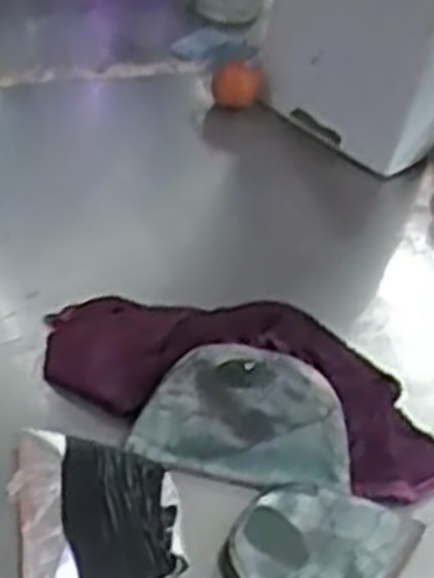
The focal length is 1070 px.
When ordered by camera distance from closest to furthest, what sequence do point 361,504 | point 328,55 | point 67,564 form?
1. point 67,564
2. point 361,504
3. point 328,55

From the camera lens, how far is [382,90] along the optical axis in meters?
0.604

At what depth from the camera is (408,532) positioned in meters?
0.425

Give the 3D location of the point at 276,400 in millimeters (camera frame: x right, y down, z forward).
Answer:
(24, 45, 433)

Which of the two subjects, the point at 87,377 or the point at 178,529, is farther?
the point at 87,377

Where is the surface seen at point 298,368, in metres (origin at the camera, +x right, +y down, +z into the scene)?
(0.033, 0.033, 0.439)

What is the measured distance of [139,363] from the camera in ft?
1.476

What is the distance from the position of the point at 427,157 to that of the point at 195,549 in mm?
335

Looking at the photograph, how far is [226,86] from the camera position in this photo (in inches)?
24.87

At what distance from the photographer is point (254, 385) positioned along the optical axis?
0.436m

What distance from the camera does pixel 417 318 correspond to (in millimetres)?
527

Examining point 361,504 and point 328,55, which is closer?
point 361,504

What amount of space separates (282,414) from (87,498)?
0.086 m

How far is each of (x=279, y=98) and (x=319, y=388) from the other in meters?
0.260

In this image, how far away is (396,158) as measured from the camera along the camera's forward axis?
2.044 ft

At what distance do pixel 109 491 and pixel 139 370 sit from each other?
63mm

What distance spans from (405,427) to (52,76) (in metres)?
0.328

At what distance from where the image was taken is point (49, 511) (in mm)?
390

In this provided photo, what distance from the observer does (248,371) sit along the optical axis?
43.8 centimetres

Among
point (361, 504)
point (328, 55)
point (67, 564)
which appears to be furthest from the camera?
point (328, 55)

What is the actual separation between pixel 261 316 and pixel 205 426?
0.071m

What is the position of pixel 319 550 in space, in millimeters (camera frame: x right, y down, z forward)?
(38, 98, 402)

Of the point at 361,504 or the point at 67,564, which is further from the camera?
the point at 361,504
